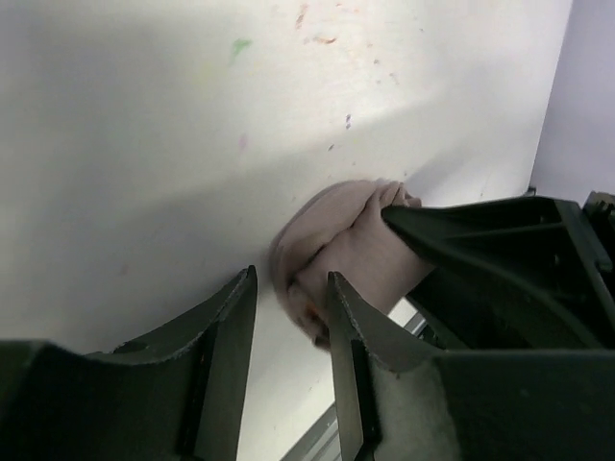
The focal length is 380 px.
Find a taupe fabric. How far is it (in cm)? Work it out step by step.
Location: (338, 234)
Opposite edges: (305, 206), (396, 302)
Size in the image = √((396 - 305)² + (302 - 206)²) = 132 px
Physical size ≈ 6.0 cm
Depth = focal length · physical size / size in the image = 380 · 6.0 / 132 = 17.3 cm
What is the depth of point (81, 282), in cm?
10.4
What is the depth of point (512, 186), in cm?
48.5
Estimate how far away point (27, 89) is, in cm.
8.4
